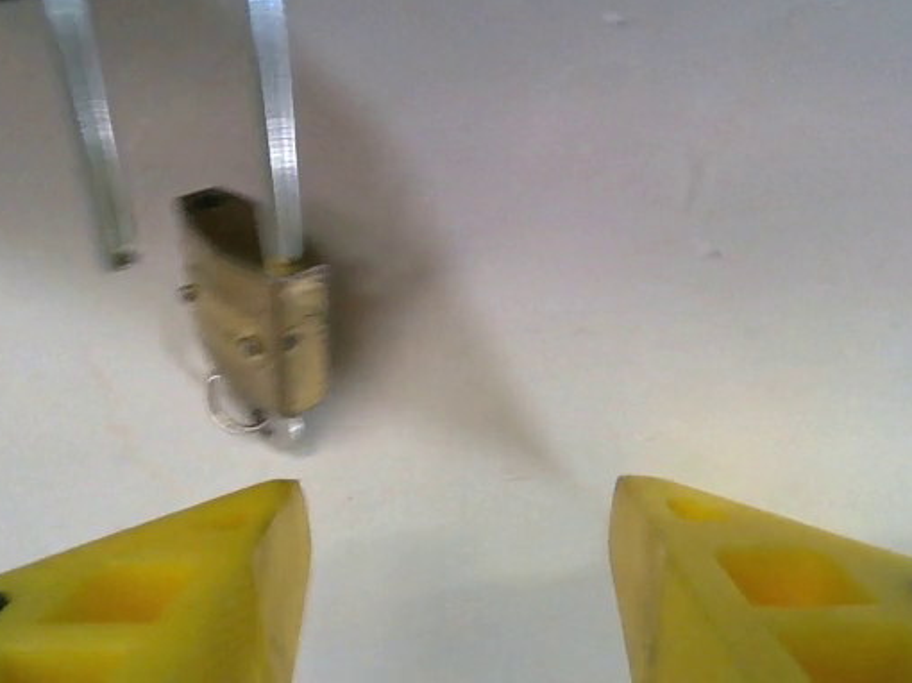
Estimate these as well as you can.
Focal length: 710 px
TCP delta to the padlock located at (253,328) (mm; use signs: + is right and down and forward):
(-29, -18, +17)
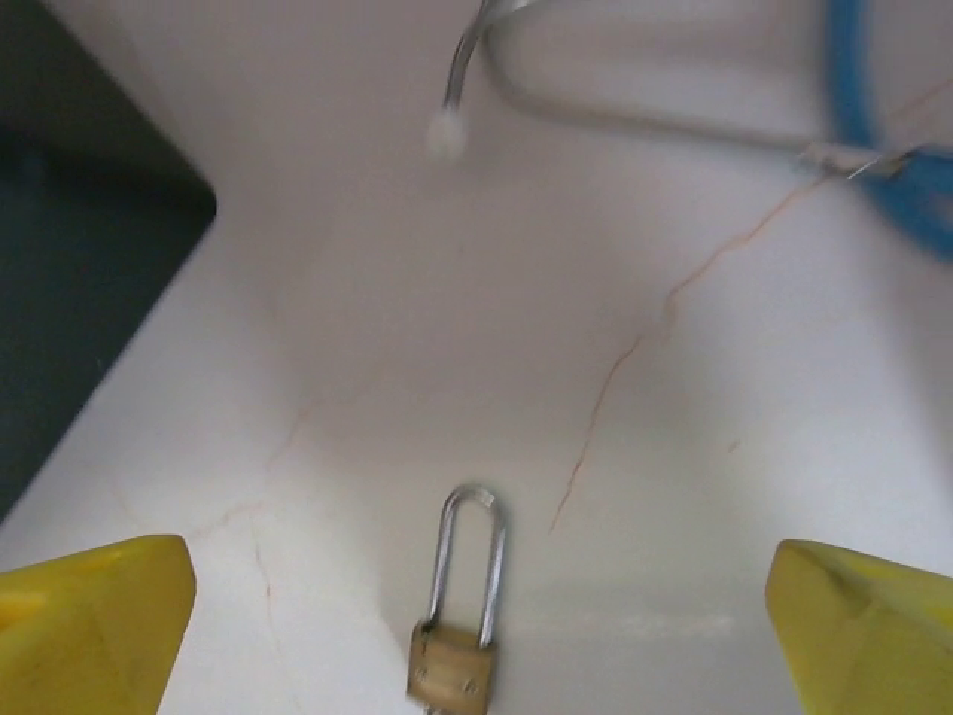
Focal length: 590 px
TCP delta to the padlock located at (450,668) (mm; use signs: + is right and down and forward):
(-10, +115, +63)
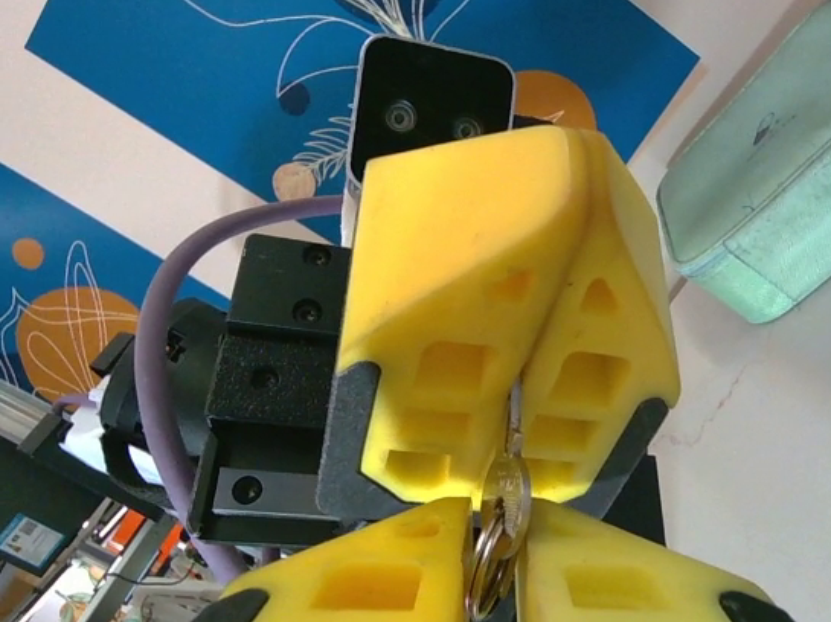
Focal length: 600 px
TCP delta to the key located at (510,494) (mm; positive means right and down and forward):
(+2, -15, -9)
